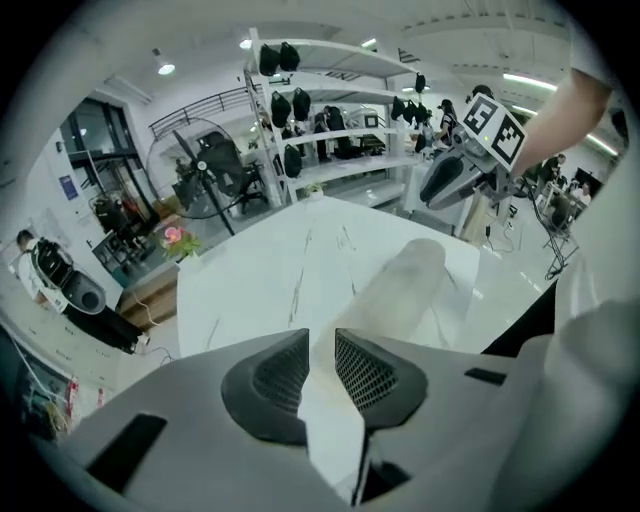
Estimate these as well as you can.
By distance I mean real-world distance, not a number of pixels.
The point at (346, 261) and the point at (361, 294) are 10.3 cm apart.
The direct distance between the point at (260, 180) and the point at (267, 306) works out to 226.0 cm.
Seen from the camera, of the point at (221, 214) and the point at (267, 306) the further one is the point at (221, 214).
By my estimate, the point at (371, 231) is 42.8 cm from the camera.
